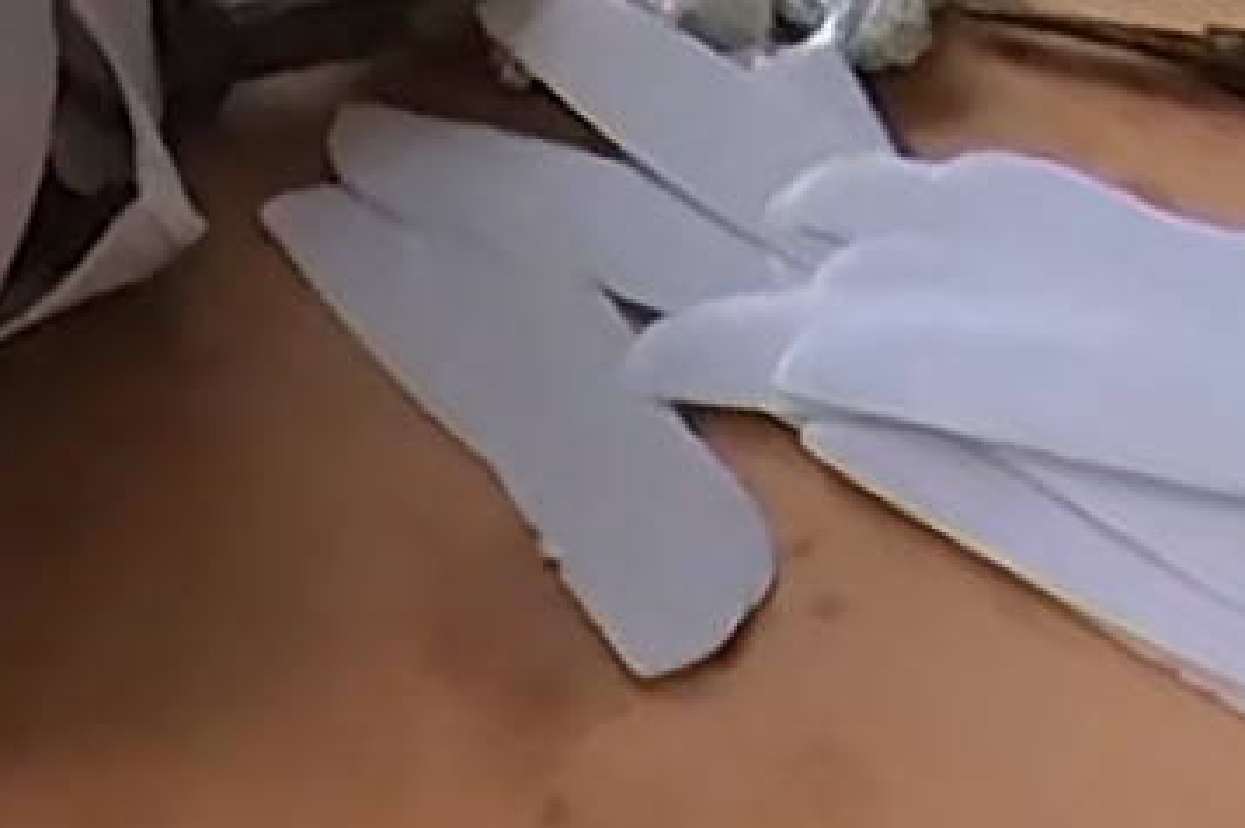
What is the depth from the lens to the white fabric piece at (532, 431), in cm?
50.9
